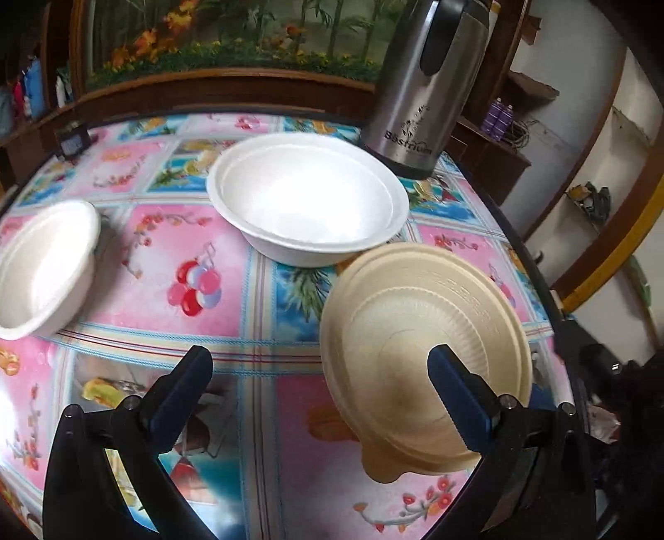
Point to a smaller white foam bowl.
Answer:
(42, 266)

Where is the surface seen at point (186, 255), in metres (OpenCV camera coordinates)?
(-0.103, -0.013, 0.179)

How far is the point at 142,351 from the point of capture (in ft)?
0.422

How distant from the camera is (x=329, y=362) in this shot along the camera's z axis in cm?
10.9

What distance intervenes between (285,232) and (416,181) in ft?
0.726

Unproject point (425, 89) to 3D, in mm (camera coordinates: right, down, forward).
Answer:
(127, -216, 227)

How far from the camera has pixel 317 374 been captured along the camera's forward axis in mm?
147

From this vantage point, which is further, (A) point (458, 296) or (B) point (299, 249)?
(A) point (458, 296)

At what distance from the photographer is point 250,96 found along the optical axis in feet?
2.766

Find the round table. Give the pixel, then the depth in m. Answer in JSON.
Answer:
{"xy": [199, 249], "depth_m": 0.185}

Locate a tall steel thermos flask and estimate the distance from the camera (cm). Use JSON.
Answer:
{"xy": [423, 83], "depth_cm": 22.1}

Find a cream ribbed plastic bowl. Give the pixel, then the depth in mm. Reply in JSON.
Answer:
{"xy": [423, 332], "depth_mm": 177}

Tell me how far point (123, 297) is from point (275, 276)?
0.117m

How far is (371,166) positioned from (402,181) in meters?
0.120

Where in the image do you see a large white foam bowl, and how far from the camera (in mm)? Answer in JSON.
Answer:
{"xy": [307, 200], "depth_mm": 237}

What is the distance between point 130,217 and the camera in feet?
0.626

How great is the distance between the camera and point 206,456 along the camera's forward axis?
103mm

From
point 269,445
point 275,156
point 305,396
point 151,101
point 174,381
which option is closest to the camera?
point 174,381

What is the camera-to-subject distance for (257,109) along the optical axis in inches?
15.07

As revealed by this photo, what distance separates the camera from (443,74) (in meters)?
0.204

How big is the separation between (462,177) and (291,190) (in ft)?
1.093

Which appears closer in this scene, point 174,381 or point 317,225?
point 174,381
